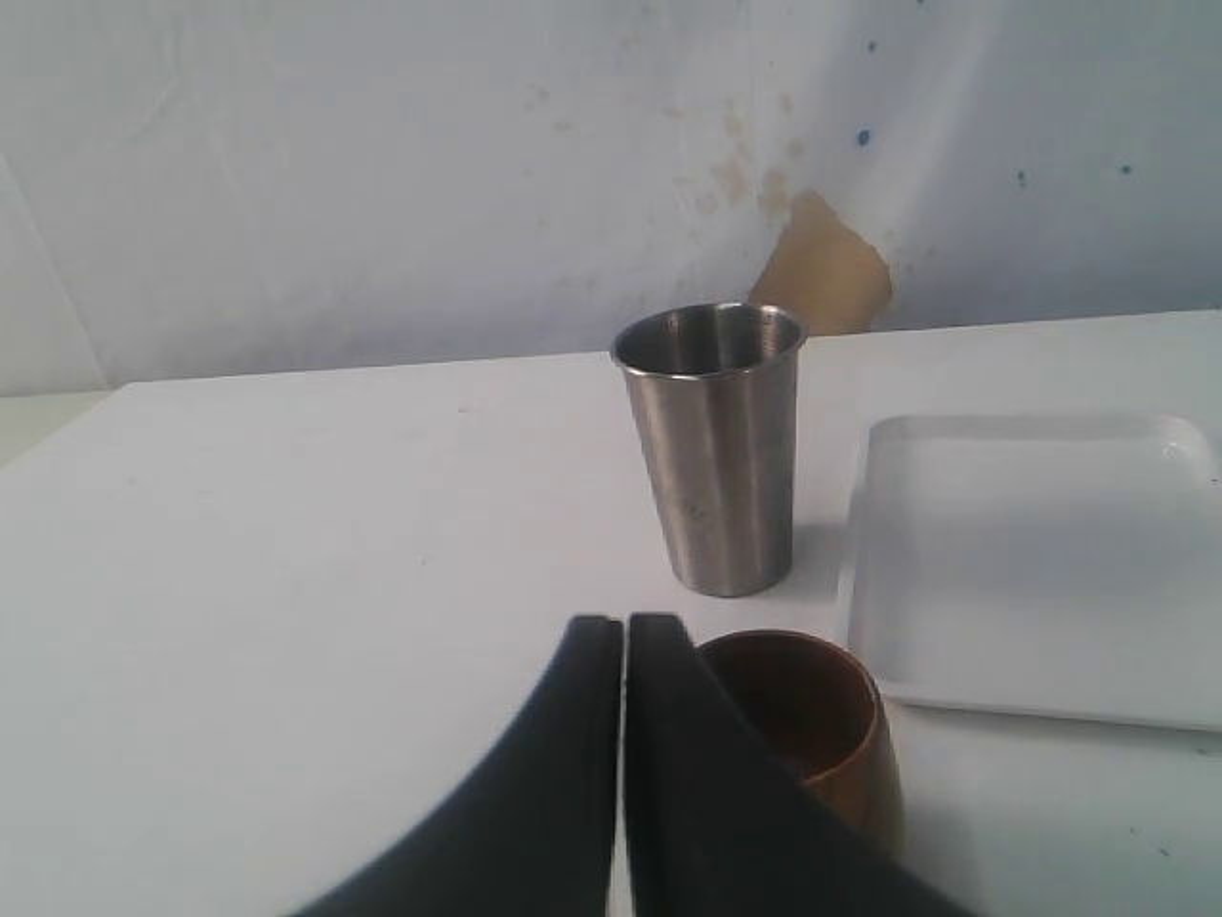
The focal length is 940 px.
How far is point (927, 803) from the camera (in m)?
0.317
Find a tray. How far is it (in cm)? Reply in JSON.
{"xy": [1041, 562], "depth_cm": 42.3}
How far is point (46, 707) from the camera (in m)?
0.427
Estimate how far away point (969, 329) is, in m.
0.681
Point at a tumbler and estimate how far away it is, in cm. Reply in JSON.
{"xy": [711, 449], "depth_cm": 38.3}
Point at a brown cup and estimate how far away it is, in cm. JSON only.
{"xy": [812, 726], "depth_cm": 29.4}
